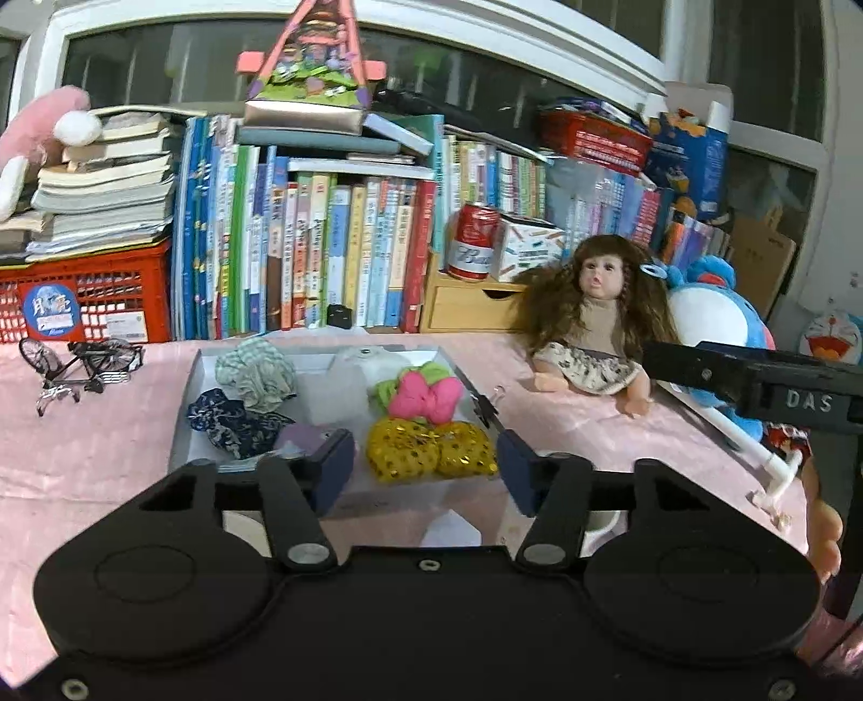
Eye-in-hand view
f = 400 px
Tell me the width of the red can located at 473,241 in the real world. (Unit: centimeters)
6.0 cm wide.

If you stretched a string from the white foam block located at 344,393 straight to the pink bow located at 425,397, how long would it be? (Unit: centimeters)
They're about 7.3 cm apart.

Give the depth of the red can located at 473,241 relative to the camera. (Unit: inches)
Approximately 22.7 in.

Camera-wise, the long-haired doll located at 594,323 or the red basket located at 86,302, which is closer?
That's the red basket.

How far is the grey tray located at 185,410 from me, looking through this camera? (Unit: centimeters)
That's 32.3 cm.

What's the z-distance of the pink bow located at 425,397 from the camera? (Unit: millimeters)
I'd estimate 363 mm.

